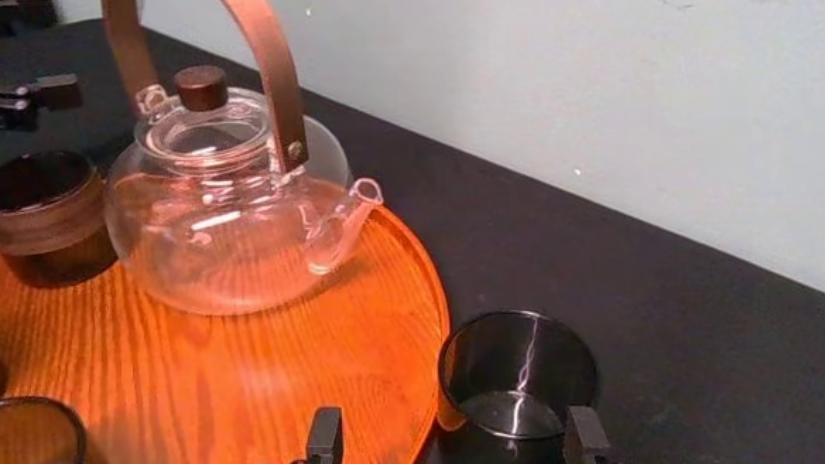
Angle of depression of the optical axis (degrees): 37
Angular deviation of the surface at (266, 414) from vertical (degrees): 89
